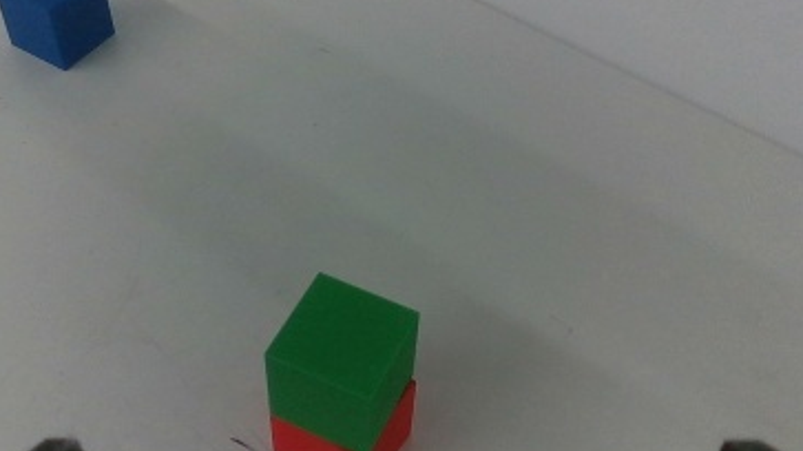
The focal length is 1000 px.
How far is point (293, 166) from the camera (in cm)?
62.2
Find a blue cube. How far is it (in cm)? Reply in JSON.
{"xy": [54, 5], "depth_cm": 63.7}
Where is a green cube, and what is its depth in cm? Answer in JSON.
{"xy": [339, 359], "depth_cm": 41.3}
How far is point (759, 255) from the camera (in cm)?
58.4
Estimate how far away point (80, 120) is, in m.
0.645
